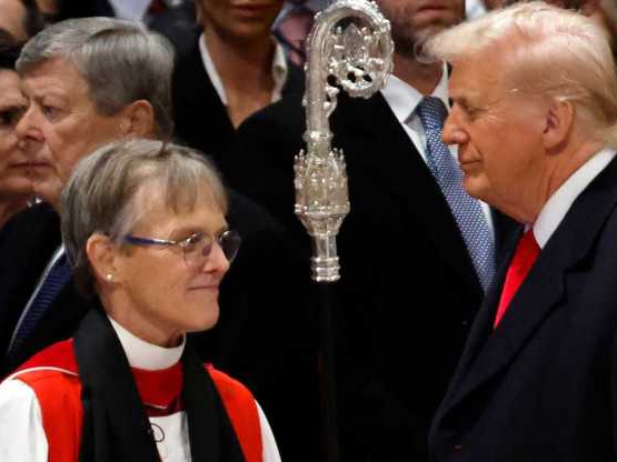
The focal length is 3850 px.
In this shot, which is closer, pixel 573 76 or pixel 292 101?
pixel 573 76

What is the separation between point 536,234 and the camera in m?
8.74

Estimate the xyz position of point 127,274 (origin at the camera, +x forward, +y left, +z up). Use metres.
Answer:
(8.30, 0.39, -0.09)

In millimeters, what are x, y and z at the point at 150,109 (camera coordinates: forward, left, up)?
(10179, 417, 322)

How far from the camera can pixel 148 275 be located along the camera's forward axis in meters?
8.27

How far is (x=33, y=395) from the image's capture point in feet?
26.0

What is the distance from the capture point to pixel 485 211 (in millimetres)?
10719

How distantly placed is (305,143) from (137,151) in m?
2.12

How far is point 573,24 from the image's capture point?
28.8 ft

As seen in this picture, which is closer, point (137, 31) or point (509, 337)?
point (509, 337)

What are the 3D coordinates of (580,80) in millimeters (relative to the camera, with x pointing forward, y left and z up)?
(8618, -610, 337)

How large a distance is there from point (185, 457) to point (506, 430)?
0.70 meters

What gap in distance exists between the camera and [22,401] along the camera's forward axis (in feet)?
25.9

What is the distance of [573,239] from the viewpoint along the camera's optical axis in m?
8.42

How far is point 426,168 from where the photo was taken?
10.5 metres

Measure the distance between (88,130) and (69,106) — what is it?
0.27ft

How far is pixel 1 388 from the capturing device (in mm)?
7984

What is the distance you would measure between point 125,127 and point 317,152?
4.27 feet

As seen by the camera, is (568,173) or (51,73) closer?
(568,173)

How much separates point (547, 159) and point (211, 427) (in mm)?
1026

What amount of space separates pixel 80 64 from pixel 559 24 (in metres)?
1.83
